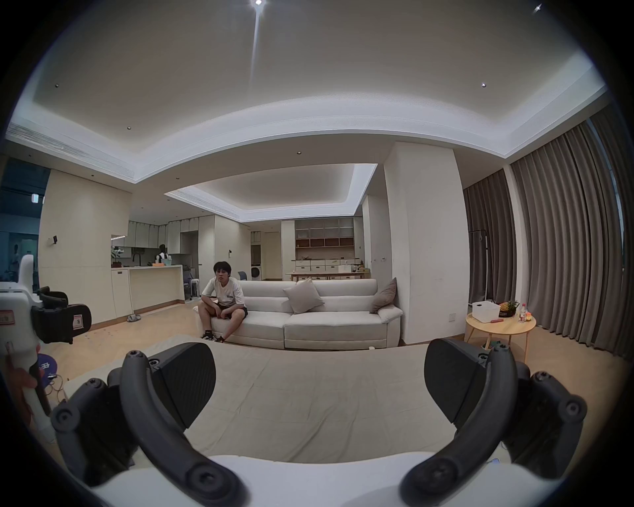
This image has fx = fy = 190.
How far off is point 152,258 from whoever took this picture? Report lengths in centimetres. roughly 493 centimeters
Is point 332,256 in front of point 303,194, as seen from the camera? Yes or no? no
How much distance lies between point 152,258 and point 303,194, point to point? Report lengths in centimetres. roughly 567 centimeters
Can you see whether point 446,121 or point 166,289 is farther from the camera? point 166,289
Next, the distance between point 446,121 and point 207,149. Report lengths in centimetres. roughly 308 centimeters
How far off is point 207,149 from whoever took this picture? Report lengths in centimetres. roughly 186 centimeters
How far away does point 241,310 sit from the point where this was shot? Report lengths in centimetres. roughly 213 centimeters
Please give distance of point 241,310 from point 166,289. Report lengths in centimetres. roughly 302 centimeters
